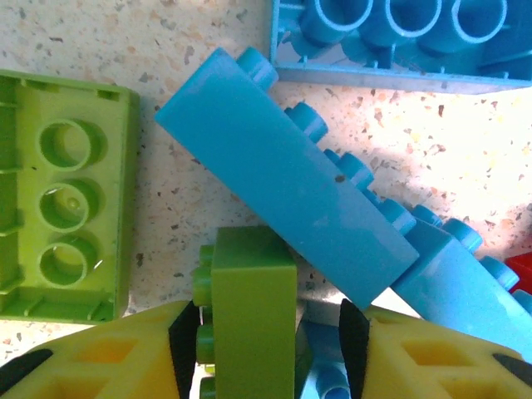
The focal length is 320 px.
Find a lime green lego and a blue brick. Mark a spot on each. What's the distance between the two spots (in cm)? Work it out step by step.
Lime green lego: pixel (246, 274), depth ≈ 7.2 cm
Blue brick: pixel (258, 145), depth ≈ 6.5 cm
Offset in the image plane ≈ 2.8 cm
Depth offset = 7.2 - 6.5 = 0.7 cm
Straight-line distance = √(offset in the image plane² + depth offset²) = √(2.8² + 0.7²) = 2.9 cm
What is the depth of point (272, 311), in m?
0.07
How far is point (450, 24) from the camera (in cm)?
7.3
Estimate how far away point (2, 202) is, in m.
0.08
